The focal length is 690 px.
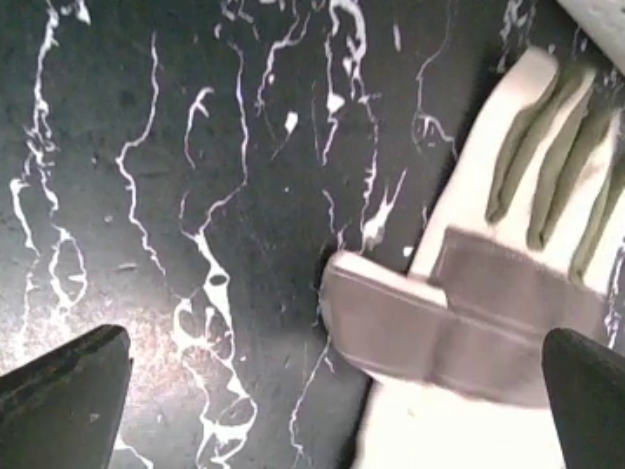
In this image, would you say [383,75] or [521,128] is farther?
[521,128]

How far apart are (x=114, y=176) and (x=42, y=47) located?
1.77 inches

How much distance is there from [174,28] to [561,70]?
0.672ft

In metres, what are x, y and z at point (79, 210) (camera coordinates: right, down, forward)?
(-0.075, -0.008, 0.224)

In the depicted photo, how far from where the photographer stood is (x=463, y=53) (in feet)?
0.998

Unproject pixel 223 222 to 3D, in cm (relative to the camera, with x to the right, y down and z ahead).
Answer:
(-3.3, -0.4, 25.6)

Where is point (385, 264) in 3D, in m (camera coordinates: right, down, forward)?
(0.034, 0.014, 0.311)

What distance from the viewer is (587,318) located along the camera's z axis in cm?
39.3

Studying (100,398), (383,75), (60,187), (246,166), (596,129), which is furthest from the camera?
(596,129)

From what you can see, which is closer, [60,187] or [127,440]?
[60,187]

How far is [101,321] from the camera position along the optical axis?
23.9 centimetres

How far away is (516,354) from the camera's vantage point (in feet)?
1.192

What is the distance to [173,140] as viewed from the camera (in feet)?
0.776

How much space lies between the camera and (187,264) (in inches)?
9.93

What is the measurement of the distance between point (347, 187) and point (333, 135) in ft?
0.079

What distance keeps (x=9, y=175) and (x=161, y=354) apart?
0.280 feet

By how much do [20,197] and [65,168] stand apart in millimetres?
16

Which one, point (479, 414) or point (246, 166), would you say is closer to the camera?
point (246, 166)

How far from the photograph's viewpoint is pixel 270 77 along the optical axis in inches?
9.91

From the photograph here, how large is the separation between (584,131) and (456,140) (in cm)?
8.7

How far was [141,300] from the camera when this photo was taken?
0.805 ft

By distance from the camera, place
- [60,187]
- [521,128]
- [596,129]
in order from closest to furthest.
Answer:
[60,187] < [521,128] < [596,129]

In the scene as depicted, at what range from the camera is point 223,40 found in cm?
23.8
